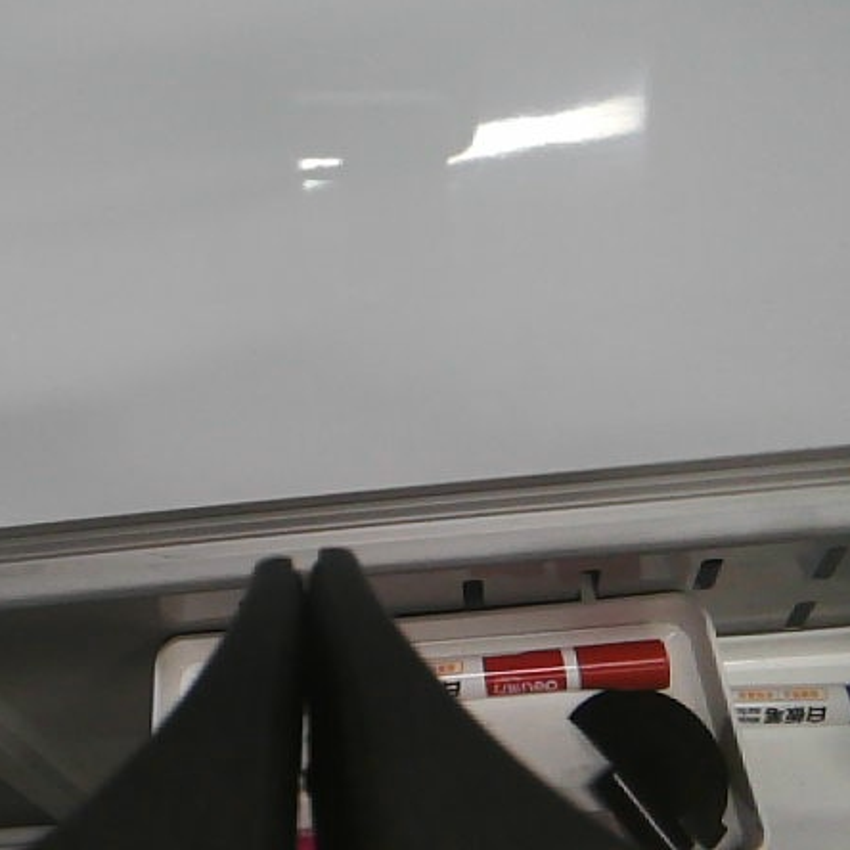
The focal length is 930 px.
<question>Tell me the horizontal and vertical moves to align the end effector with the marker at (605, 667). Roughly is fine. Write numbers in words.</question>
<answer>Right one hundred seven millimetres, then down one hundred forty-five millimetres</answer>
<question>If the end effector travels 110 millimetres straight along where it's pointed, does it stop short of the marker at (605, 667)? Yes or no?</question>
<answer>Yes</answer>
